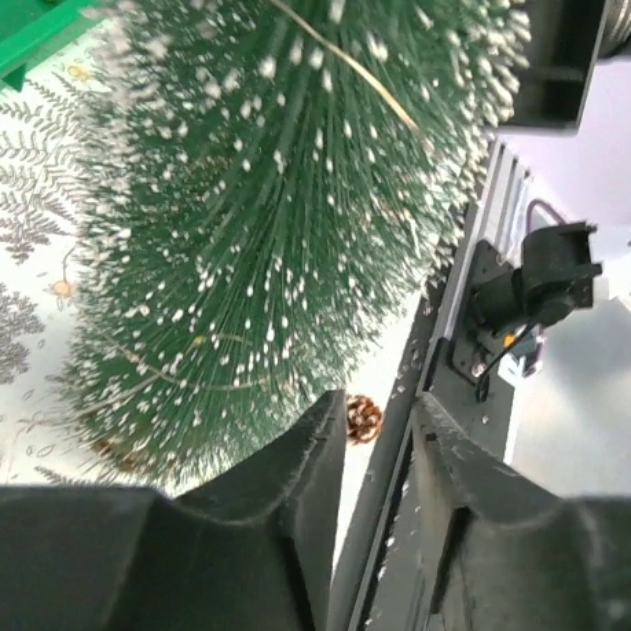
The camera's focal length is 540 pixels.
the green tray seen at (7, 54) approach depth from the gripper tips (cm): 25
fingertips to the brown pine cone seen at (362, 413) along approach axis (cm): 15
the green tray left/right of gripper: left
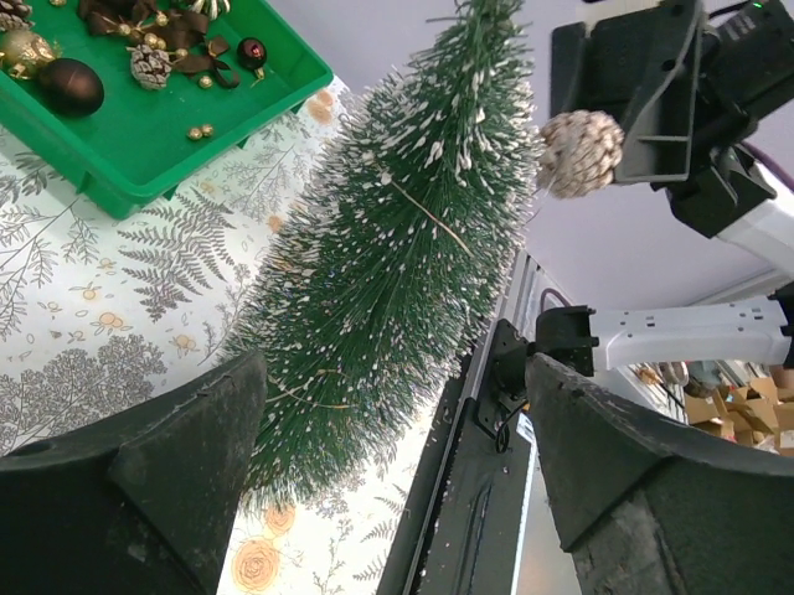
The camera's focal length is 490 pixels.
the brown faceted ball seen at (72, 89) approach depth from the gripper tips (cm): 32
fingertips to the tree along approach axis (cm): 2
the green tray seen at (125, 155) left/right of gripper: left
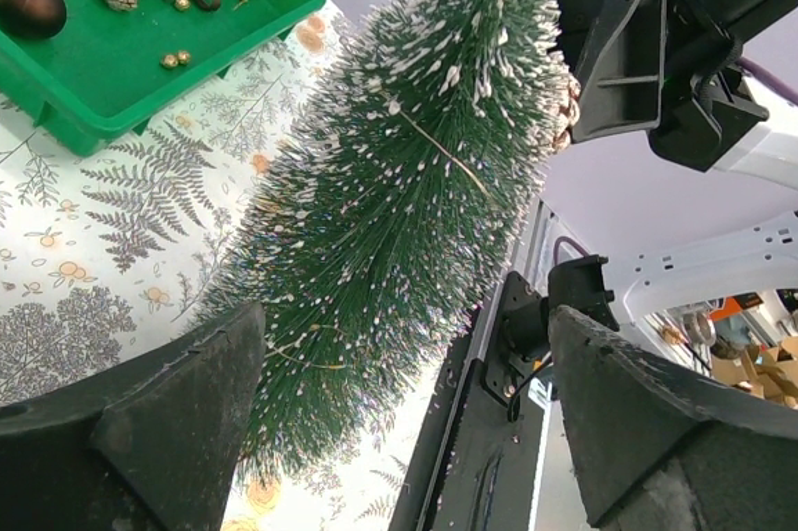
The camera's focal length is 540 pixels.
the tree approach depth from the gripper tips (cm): 2
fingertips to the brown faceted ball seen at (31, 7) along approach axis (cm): 32
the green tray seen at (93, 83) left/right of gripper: left
